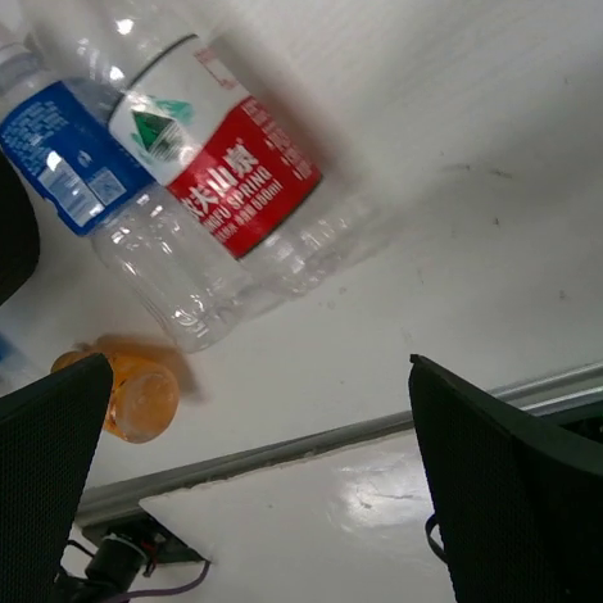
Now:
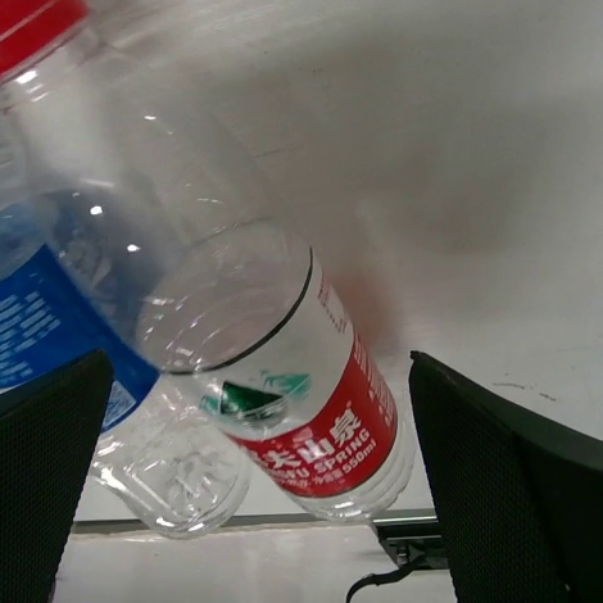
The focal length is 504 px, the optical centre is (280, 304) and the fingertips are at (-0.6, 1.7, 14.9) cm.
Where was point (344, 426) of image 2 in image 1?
[239, 158]
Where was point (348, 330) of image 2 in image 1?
[236, 91]
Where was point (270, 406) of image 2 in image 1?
[167, 131]
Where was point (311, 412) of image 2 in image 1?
[201, 137]
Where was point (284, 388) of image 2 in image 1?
[171, 112]
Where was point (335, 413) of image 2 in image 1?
[226, 144]
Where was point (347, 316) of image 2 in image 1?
[234, 80]
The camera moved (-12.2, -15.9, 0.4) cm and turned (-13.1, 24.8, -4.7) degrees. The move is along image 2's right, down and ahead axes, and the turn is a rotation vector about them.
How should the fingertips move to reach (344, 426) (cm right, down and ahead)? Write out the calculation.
In image 1: (239, 158)
Lens distortion: small
Without the rotation = (239, 158) rotated by (13.1, -24.8, 4.7) degrees = (-3, -28)
Disparity in y = -28 − 426 = -454 px
Pixels from centre = -28 − 304 = -332 px
Depth = (focal length × move down − pixels from centre × move ahead) / disparity = (504 × (-15.9) − (-332) × 0.4) / (-454) = (-8013.6 − (-132.8)) / (-454) = -7880.8 / (-454) = 17.4 cm
Right of the camera = (x − centre x) × depth / focal length = (344 − 280) × 17.4 / 504 = 2.2 cm
Down from the camera = (y − centre y) × depth / focal length = (426 − 304) × 17.4 / 504 = 4.2 cm
Offset = (right, down, depth) − fingertips = (2.2, 4.2, 17.4) − (-0.6, 1.7, 14.9) = (2.8, 2.5, 2.5) cm
Would the fingertips close on that exact spot? no
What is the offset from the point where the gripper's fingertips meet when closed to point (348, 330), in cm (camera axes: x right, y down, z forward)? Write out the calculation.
In image 1: (236, 91)
Lens distortion: small
Without the rotation = (236, 91) rotated by (13.1, -24.8, 4.7) degrees = (-6, -127)
Disparity in y = -127 − 330 = -457 px
Pixels from centre = -127 − 304 = -431 px
Depth = (focal length × move down − pixels from centre × move ahead) / disparity = (504 × (-15.9) − (-431) × 0.4) / (-457) = (-8013.6 − (-172.4)) / (-457) = -7841.2 / (-457) = 17.2 cm
Right of the camera = (x − centre x) × depth / focal length = (348 − 280) × 17.2 / 504 = 2.3 cm
Down from the camera = (y − centre y) × depth / focal length = (330 − 304) × 17.2 / 504 = 0.9 cm
Offset = (right, down, depth) − fingertips = (2.3, 0.9, 17.2) − (-0.6, 1.7, 14.9) = (2.9, -0.8, 2.3) cm
Would the fingertips close on that exact spot? no
